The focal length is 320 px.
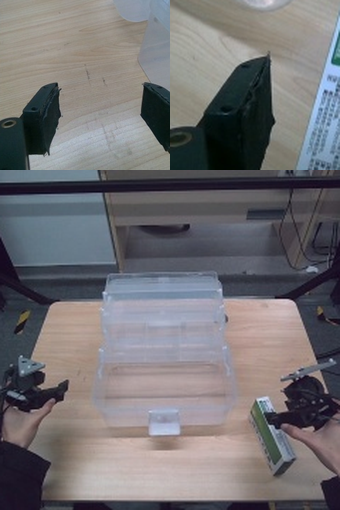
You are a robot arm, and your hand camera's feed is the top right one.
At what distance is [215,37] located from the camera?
25.8cm

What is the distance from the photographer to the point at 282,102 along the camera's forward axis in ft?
0.781

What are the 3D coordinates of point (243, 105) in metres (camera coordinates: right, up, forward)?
(-0.002, -0.005, 0.079)

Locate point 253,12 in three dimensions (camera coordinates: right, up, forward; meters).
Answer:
(0.000, 0.058, 0.252)

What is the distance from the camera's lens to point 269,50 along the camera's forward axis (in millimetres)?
246

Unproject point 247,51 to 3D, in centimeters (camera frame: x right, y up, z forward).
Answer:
(-0.5, 2.6, 25.0)

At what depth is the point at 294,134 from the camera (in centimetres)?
23.3

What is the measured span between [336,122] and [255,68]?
56mm

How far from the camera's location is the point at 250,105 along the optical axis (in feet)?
0.265

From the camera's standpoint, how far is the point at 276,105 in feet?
0.784

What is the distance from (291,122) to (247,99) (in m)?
0.157

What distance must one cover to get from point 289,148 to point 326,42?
0.083m

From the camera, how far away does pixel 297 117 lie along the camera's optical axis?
9.22 inches

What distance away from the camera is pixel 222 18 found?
258 mm

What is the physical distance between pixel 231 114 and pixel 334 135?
73mm

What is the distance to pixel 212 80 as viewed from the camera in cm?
25.4

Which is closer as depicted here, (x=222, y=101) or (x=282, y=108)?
(x=222, y=101)

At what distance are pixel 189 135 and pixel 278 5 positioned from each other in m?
0.191

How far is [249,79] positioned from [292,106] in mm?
150
